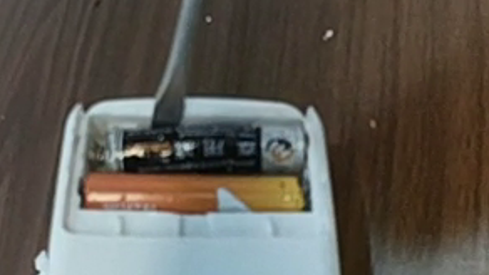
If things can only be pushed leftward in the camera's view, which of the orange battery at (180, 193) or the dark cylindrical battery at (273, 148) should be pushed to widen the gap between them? the orange battery
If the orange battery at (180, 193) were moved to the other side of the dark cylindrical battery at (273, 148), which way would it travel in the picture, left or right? right
